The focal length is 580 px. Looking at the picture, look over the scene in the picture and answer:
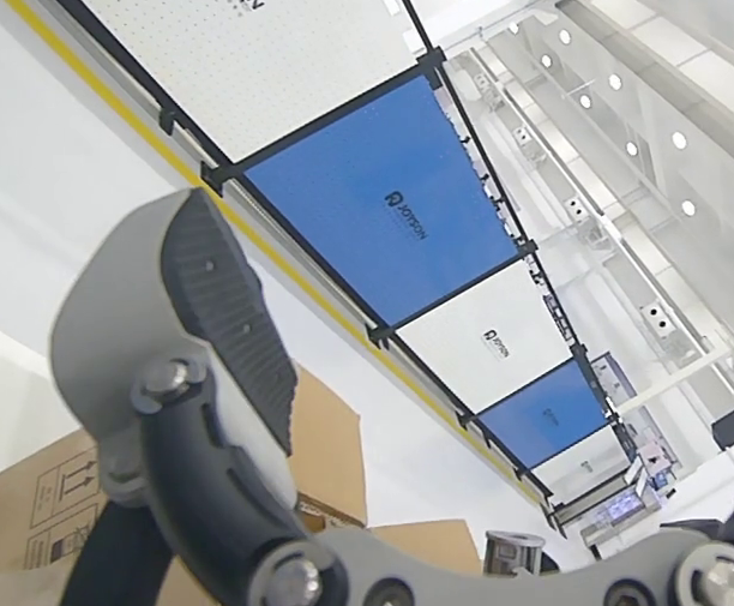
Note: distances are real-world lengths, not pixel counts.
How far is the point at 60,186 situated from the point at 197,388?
1.947 m

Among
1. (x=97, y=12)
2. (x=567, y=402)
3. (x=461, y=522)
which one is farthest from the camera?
(x=567, y=402)

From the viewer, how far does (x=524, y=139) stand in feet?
25.803

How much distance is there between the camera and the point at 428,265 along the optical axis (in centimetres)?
332.6

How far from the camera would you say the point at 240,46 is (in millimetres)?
2261

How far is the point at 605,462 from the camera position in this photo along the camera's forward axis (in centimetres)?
554.2

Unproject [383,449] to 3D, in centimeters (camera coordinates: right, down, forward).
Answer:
(9.1, 70.7, 299.6)

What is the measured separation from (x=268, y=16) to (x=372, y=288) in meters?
1.620

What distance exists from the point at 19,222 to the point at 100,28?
95.2 centimetres

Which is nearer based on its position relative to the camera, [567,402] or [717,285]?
[567,402]

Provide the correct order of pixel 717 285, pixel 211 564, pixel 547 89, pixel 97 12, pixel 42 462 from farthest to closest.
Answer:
pixel 547 89
pixel 717 285
pixel 97 12
pixel 42 462
pixel 211 564

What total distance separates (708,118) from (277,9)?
6.137 meters

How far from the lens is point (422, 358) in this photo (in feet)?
12.874

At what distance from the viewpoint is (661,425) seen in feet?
21.756

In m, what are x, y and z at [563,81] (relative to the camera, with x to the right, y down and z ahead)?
(2.963, -3.415, 8.162)

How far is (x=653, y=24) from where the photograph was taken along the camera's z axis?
21.022 feet

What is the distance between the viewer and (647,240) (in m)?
7.452

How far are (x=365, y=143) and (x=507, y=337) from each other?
1.877 metres

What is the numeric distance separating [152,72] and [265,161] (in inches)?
22.69

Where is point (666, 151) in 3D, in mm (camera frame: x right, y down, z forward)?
(4119, -2053, 7177)

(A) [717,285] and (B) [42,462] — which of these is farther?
(A) [717,285]

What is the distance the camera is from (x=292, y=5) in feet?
7.064
